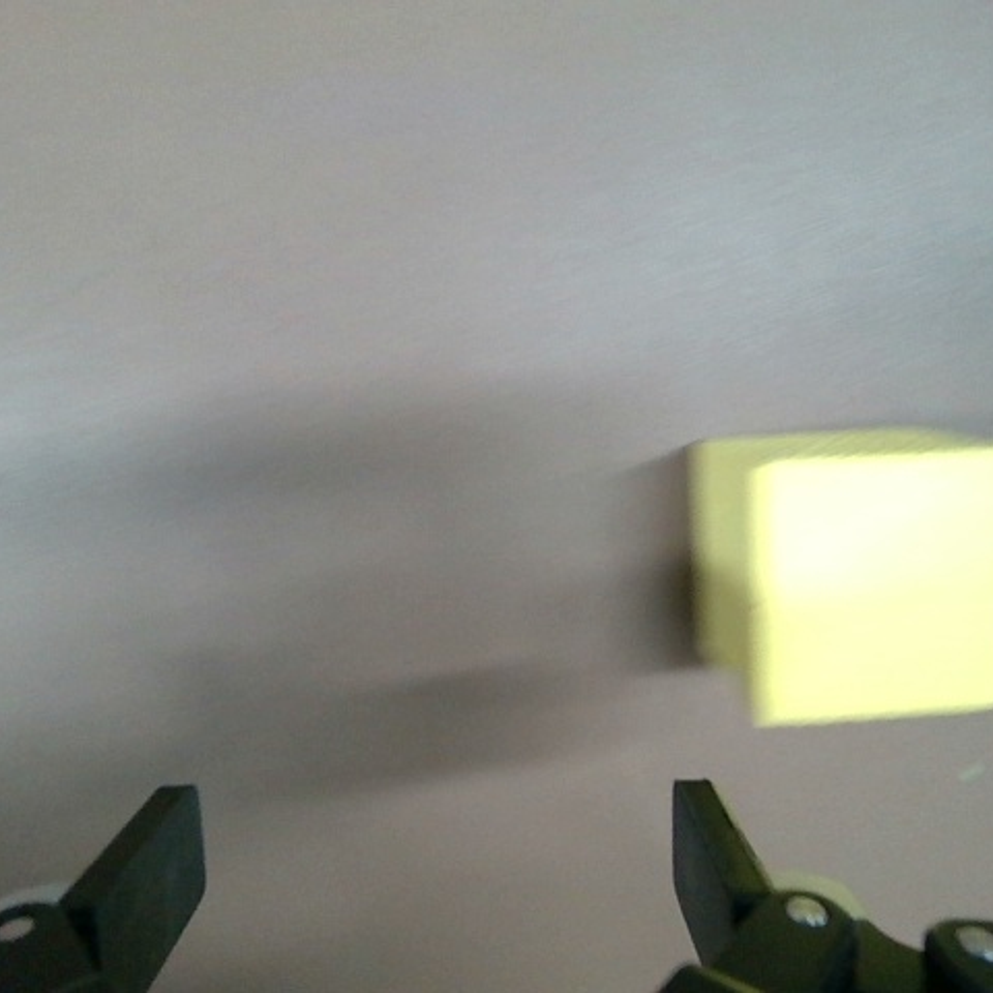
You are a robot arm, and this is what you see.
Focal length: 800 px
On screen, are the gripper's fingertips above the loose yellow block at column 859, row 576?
No.
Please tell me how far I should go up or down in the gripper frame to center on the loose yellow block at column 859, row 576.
Up 4.0 cm.
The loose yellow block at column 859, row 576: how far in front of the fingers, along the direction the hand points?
2.0 cm.
